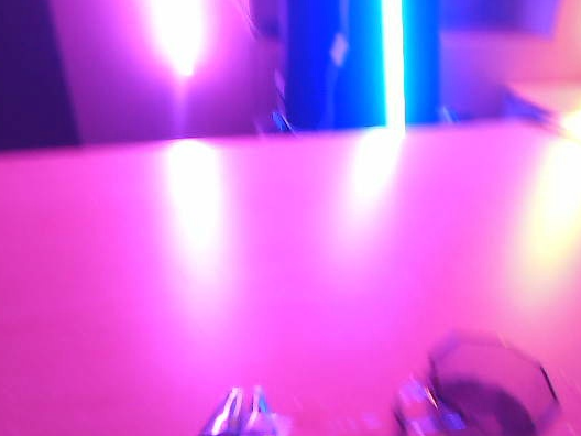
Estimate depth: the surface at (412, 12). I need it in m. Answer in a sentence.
From the viewpoint of this photo, the surface at (412, 12) is 1.40 metres away.

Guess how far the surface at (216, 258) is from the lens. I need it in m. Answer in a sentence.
Looking through the camera, the surface at (216, 258) is about 0.61 metres away.

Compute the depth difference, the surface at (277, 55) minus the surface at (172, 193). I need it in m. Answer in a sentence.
From the viewpoint, the surface at (277, 55) is farther than the surface at (172, 193) by approximately 0.78 metres.

